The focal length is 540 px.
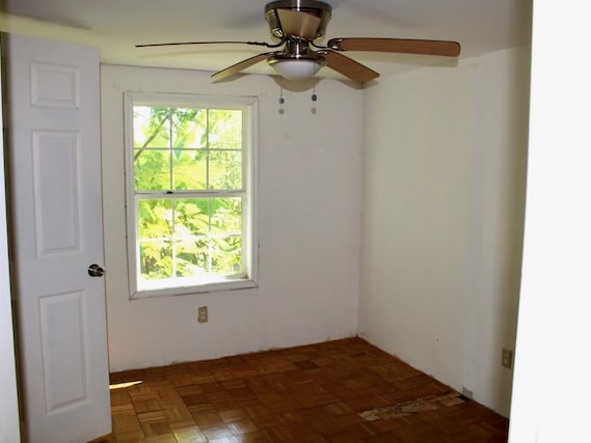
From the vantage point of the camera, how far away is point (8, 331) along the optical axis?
1.00 metres

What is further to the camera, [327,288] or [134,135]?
[327,288]

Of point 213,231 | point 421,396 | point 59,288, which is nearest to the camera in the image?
point 59,288

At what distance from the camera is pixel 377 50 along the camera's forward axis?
214cm

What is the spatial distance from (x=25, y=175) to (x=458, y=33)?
215cm

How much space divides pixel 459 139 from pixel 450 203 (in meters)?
0.40

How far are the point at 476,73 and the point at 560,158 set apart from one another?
273cm

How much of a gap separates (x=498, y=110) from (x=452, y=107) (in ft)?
1.21

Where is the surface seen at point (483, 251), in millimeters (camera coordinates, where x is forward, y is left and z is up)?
(3162, -1099, -176)

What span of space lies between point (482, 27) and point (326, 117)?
1.72 m

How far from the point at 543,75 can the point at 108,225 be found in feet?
10.6

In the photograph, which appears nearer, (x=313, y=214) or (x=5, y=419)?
(x=5, y=419)

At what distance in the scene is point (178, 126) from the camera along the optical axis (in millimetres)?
3731

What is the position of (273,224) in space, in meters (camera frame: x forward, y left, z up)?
(4.01, 0.16, -0.02)

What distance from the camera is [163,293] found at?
3701 mm

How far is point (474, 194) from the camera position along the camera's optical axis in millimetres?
3214

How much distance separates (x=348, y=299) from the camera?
4366 millimetres

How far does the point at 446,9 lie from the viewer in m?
2.23

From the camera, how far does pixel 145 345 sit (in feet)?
12.2

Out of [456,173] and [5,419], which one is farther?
[456,173]

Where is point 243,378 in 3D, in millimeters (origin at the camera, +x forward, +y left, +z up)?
(3573, 347, -1047)

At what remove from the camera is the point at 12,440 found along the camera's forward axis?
3.41ft

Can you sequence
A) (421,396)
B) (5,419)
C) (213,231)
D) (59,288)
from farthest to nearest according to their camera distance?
(213,231) > (421,396) > (59,288) > (5,419)
